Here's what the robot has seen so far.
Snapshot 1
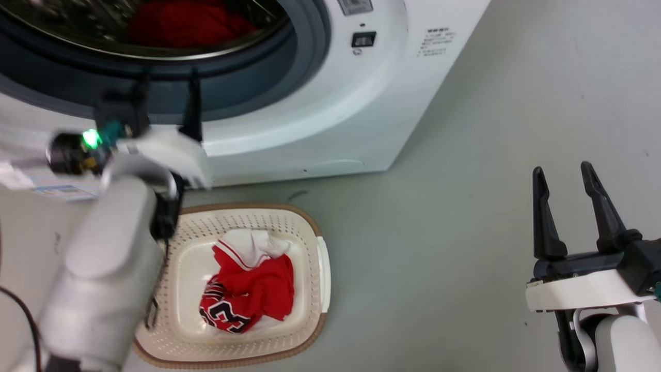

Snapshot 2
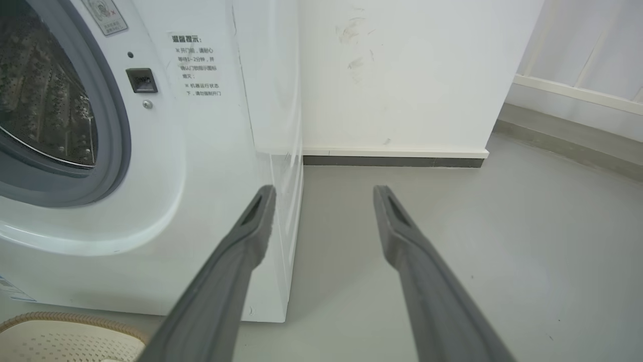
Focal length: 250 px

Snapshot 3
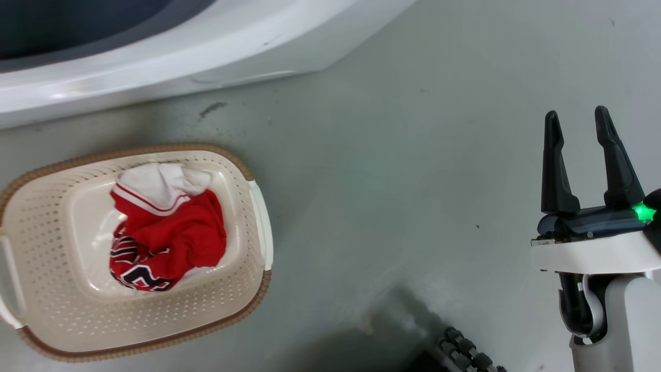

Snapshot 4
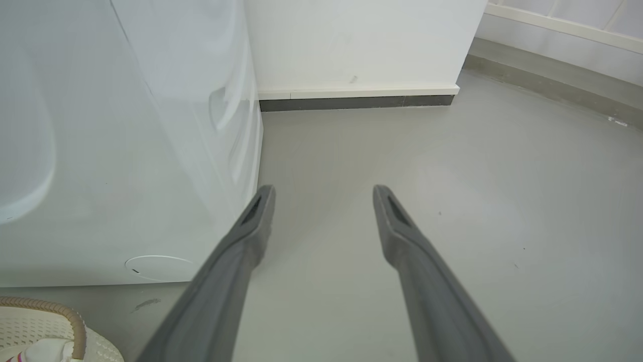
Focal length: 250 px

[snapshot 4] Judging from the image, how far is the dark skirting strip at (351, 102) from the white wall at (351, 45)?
About 19.1 centimetres

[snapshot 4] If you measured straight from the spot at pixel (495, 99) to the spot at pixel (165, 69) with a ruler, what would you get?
About 114.9 centimetres

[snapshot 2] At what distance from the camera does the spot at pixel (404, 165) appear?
About 96.6 centimetres

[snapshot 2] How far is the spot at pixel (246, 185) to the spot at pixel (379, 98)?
About 66.8 centimetres

